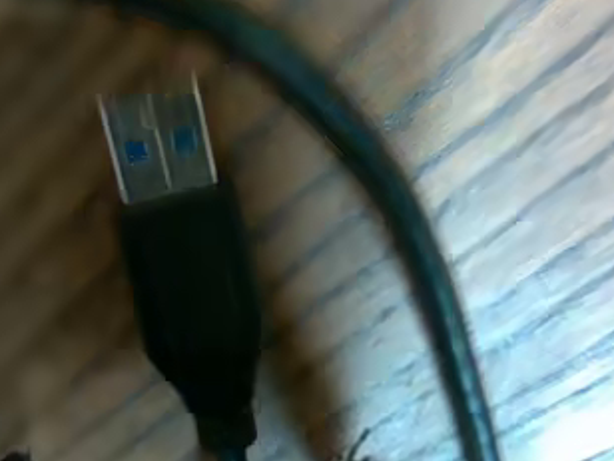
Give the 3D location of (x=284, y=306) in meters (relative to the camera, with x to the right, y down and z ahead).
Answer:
(-0.004, 0.011, 0.094)

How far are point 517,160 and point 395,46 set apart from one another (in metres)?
0.02

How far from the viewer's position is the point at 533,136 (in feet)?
0.30

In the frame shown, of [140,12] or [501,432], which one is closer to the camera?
[140,12]

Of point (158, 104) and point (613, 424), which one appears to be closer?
point (158, 104)

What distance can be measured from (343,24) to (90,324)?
2.11 inches

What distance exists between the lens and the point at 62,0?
3.03 inches

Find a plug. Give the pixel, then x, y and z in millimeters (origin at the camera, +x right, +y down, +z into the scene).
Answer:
(180, 244), at (-16, 2, 82)

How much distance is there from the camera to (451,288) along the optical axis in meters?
0.10

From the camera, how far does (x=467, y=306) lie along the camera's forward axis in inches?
3.83

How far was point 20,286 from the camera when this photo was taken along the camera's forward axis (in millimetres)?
88

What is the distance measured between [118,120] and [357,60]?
0.03m

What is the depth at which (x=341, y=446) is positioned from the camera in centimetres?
10.3

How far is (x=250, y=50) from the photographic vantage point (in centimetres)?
8.2

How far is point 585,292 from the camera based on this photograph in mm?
99

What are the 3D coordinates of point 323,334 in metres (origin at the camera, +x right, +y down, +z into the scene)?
(0.002, 0.015, 0.096)

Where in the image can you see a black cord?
[417,244]

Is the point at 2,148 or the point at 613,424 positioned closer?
the point at 2,148
